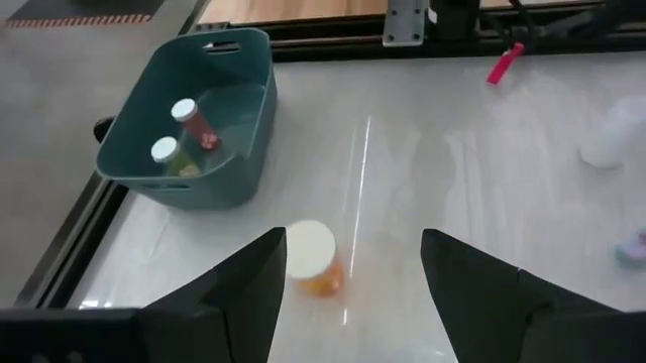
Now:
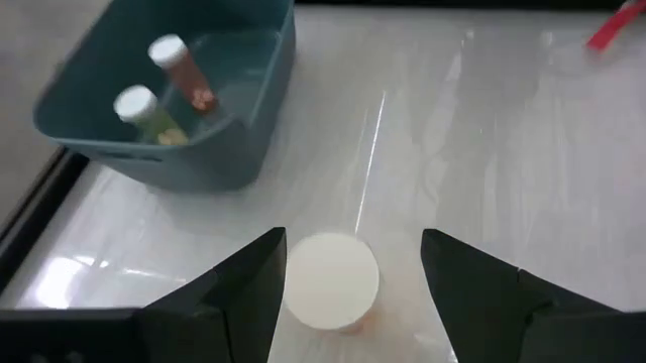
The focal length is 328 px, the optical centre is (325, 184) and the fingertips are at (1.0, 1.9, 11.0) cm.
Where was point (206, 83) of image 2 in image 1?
[212, 129]
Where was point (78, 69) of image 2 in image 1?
[122, 128]
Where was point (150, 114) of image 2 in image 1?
[175, 156]
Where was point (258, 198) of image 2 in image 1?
[255, 210]
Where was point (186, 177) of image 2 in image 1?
[202, 199]
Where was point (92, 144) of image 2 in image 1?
[134, 179]
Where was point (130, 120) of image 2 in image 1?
[162, 161]
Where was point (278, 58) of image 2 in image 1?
[264, 106]
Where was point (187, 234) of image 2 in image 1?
[203, 243]
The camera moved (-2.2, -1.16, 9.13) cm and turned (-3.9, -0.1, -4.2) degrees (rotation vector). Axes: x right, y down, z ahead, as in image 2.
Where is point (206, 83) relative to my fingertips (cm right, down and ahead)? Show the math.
In image 1: (212, 129)
Lens distortion: small, but there's too little parallax to triangulate reliably
Estimated depth ≈ 27.9 cm
Right of the camera = (x − centre x) × depth / focal length = (206 − 325) × 27.9 / 328 = -10.1 cm
Down from the camera = (y − centre y) × depth / focal length = (83 − 184) × 27.9 / 328 = -8.6 cm
Offset = (right, down, depth) − fingertips = (-10.1, -8.6, 27.9) − (1.0, 1.9, 11.0) = (-11.1, -10.5, 16.9) cm
Would closing now pinch that exact spot? no
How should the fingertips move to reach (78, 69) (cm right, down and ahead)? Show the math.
In image 1: (122, 128)
Lens distortion: small
Without the rotation = (122, 128) rotated by (3.9, 0.1, 4.2) degrees = (125, 90)
Shift in x = 125 − 78 = 47 px
Pixels from centre = 125 − 325 = -200 px
Depth = (focal length × move right − pixels from centre × move ahead) / shift = (328 × (-2.2) − (-200) × 9.13) / 47 = (-721.6 − (-1826)) / 47 = 1104.4 / 47 = 23.5 cm
Right of the camera ≈ -18.0 cm
Down from the camera ≈ -8.4 cm
Offset = (right, down, depth) − fingertips = (-18.0, -8.4, 23.5) − (1.0, 1.9, 11.0) = (-19.0, -10.3, 12.5) cm
Would closing now pinch that exact spot? no
